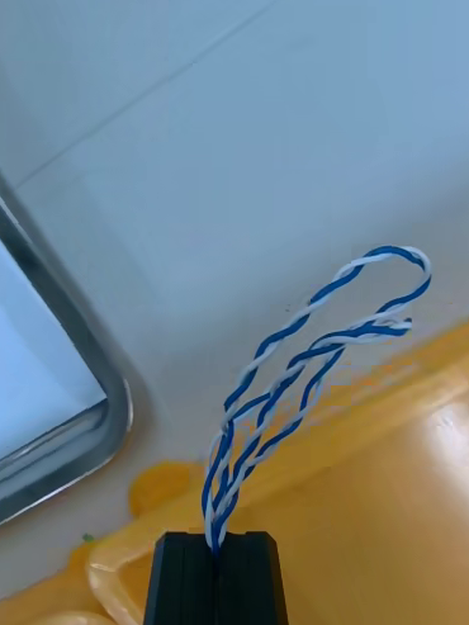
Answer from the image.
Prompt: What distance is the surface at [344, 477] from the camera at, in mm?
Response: 292 mm.

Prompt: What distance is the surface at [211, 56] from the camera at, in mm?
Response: 240 mm.

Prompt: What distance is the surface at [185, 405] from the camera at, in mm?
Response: 284 mm.

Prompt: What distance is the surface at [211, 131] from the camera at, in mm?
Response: 249 mm.

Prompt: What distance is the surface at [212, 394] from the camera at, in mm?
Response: 283 mm.

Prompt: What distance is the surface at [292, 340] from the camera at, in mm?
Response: 275 mm.

